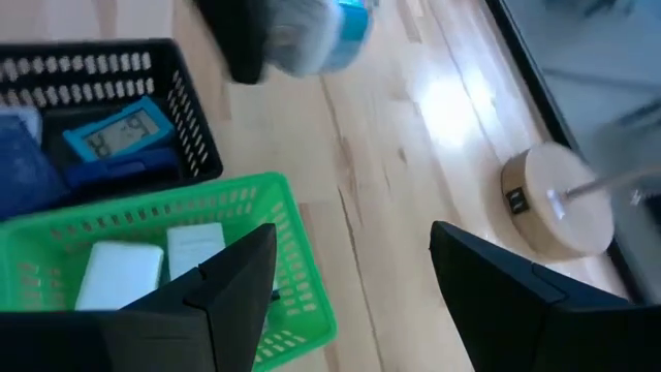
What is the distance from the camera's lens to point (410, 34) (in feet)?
1.464

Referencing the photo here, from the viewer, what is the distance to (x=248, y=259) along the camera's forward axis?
7.9 cm

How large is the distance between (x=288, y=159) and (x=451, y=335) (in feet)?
0.698

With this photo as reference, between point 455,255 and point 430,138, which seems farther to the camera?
point 430,138

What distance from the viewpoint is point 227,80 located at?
307 millimetres

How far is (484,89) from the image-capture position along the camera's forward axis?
1.524 feet

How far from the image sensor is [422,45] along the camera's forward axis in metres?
0.446

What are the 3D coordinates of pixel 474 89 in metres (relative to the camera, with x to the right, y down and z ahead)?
(0.197, -0.127, 0.454)

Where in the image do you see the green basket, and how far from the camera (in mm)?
(301, 259), 221 mm

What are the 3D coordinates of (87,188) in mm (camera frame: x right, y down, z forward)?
(-146, 3, 202)

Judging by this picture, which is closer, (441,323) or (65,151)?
(65,151)

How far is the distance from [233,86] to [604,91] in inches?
131.85

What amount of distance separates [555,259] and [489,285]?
0.385 m

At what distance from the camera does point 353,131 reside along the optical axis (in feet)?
1.125

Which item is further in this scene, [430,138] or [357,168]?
[430,138]

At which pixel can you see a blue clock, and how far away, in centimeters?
(119, 128), 24.1 centimeters

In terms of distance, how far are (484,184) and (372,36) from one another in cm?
22.3

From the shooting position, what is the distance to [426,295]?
303mm

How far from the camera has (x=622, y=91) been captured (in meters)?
2.774
